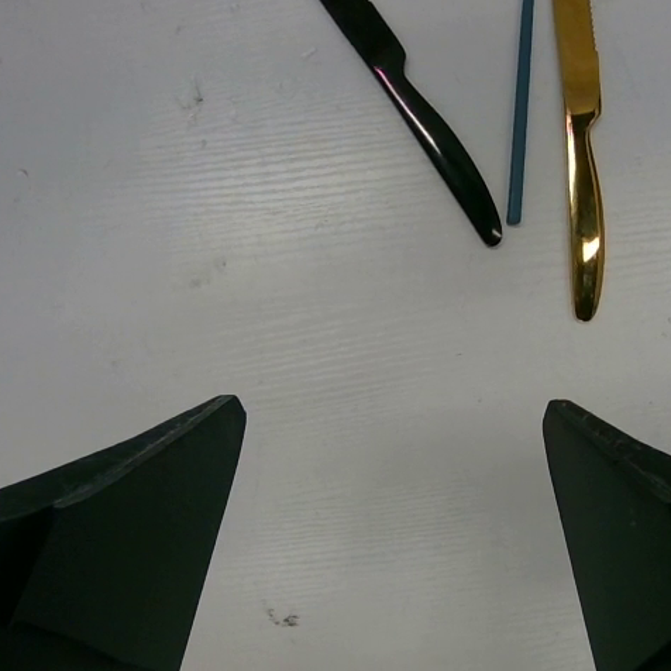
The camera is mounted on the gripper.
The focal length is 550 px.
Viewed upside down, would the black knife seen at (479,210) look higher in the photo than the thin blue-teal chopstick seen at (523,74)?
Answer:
yes
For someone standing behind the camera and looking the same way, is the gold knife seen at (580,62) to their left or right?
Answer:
right
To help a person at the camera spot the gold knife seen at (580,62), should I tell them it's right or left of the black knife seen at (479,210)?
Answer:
right
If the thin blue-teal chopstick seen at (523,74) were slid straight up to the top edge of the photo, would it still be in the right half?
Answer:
yes
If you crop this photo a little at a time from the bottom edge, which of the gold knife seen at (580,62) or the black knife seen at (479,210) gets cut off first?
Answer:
the black knife
